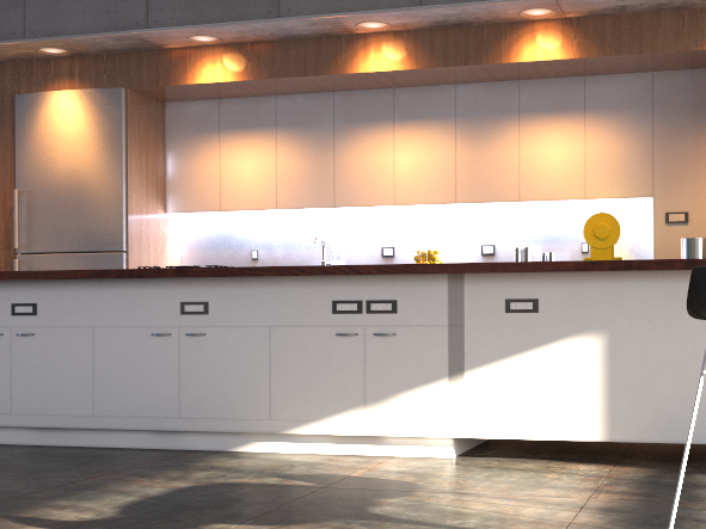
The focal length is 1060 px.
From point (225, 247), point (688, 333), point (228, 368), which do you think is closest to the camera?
point (688, 333)

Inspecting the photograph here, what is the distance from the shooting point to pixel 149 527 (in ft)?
11.9

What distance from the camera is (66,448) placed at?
5860 millimetres

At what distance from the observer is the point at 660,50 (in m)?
6.92

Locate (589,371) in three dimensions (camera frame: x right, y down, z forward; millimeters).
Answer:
(1119, 508, 4919)

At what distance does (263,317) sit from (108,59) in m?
3.67

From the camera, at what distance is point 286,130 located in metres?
8.43

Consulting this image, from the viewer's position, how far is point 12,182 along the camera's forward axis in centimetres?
862

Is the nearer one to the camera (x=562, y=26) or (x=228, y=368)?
(x=228, y=368)

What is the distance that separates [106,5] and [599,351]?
467 centimetres

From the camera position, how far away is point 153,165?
339 inches

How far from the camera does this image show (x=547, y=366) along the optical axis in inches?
196

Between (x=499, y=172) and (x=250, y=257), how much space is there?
2226 millimetres

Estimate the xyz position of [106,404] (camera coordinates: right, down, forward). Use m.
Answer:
(-1.31, 0.75, 5.81)

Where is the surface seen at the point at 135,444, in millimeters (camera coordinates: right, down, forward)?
(-1166, 976, 5808)

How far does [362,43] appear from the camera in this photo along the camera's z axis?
25.1 ft

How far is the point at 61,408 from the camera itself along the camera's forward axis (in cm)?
591

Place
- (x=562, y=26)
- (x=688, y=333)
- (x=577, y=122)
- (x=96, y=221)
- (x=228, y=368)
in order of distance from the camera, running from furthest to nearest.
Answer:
(x=96, y=221) → (x=577, y=122) → (x=562, y=26) → (x=228, y=368) → (x=688, y=333)

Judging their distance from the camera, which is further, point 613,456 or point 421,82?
point 421,82

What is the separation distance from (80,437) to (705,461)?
333cm

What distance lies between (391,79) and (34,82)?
2.84 m

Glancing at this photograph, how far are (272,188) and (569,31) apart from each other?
8.69 ft

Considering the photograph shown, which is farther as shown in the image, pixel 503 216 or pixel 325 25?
pixel 503 216
